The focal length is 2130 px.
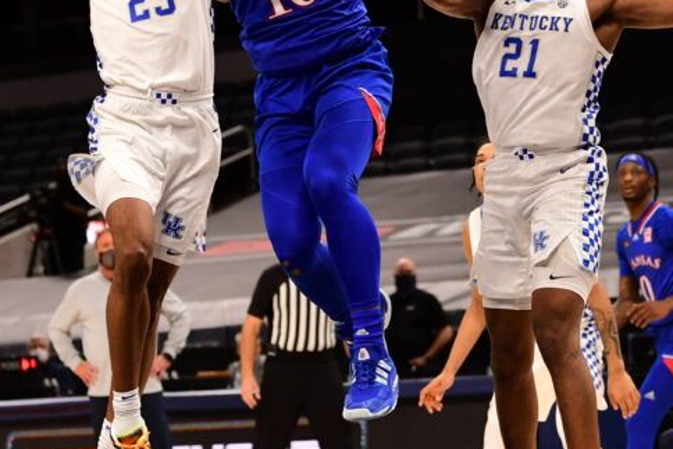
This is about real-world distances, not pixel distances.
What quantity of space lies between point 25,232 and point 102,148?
18478 millimetres

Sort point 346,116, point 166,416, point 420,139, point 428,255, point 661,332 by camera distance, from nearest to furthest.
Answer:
point 346,116, point 661,332, point 166,416, point 428,255, point 420,139

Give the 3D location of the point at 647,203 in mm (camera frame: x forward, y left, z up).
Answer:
(11130, -1625, 109)

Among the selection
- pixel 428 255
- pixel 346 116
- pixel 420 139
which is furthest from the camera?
pixel 420 139

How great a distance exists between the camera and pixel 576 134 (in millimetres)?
8189

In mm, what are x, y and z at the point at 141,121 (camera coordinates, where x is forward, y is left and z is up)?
(7637, 699, 369)

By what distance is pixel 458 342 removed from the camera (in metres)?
10.4

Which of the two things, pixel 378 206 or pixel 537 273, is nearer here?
pixel 537 273

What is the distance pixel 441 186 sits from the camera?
21866 millimetres

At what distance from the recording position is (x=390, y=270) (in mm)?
19317

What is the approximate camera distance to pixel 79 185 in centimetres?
774

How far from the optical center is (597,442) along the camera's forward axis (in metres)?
8.21

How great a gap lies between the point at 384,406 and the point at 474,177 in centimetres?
234

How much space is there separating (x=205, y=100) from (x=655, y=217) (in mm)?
3940

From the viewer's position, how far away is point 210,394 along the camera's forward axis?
46.8 ft

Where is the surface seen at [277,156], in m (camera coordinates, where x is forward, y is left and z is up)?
(7.56, 0.21, 0.24)

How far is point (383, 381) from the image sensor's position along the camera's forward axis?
23.9 feet

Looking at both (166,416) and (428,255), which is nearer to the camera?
(166,416)

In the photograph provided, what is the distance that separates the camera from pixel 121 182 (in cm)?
748

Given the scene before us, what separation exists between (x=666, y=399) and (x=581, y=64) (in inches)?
129

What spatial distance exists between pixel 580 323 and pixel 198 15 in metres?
1.94

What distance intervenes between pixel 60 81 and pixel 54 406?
15.0m

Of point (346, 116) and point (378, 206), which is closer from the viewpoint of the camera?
point (346, 116)
